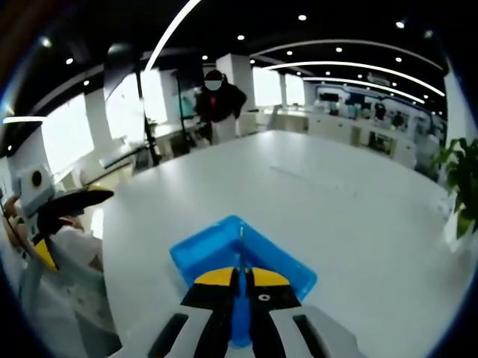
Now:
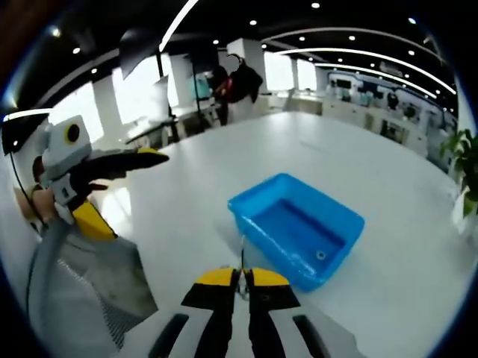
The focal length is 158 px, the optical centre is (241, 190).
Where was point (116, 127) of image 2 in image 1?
[107, 142]
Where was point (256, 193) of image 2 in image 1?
[202, 239]
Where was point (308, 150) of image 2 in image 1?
[280, 177]
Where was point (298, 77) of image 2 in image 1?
[286, 92]
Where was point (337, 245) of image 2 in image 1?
hidden
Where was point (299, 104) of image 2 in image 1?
[285, 120]
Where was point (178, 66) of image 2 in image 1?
[166, 82]
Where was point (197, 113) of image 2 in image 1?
[182, 132]
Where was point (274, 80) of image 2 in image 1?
[262, 96]
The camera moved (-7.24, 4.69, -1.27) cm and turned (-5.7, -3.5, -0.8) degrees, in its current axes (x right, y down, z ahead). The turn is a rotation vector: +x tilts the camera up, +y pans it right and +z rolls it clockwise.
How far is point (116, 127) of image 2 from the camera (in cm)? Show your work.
Match in image 1: (107, 142)
Lens distortion: too large to triangulate
Depth by eye ≈ 264.8 cm
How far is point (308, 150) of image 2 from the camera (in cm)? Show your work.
Match in image 1: (280, 177)
Lens distortion: too large to triangulate
Depth by eye ≈ 47.6 cm
